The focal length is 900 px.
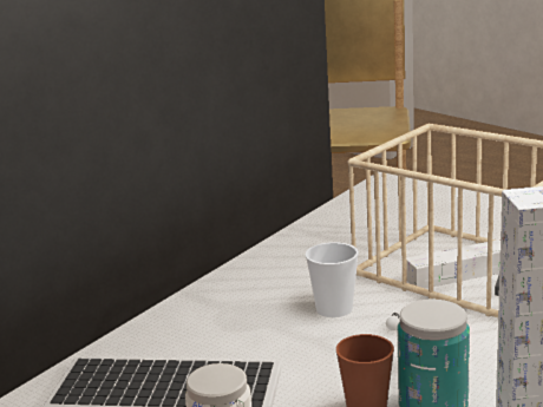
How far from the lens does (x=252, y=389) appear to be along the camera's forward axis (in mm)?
1164

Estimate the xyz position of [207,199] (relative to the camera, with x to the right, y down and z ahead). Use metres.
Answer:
(-0.124, -0.007, 1.725)

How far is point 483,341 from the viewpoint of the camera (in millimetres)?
1270

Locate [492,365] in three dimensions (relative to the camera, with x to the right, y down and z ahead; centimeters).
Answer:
(29.8, 21.8, 121.1)

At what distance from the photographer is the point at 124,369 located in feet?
4.034

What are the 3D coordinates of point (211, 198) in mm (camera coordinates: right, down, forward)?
(-116, -9, 1737)

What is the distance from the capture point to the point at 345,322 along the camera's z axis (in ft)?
4.424

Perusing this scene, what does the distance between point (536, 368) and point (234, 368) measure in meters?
0.339

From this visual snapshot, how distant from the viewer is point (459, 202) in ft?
4.287

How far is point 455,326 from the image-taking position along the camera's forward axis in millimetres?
1052

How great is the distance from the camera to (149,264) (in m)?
1.620

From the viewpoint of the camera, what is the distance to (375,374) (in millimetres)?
1080

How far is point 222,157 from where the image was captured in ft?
5.719
